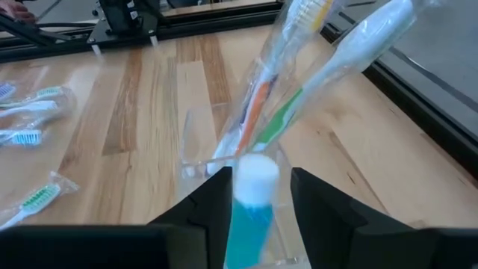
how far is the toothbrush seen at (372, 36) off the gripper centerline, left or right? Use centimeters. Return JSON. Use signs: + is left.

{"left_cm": -4.4}

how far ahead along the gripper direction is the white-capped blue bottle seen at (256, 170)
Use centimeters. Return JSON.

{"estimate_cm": 1.6}

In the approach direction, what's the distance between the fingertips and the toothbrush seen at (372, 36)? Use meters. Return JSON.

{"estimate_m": 0.011}

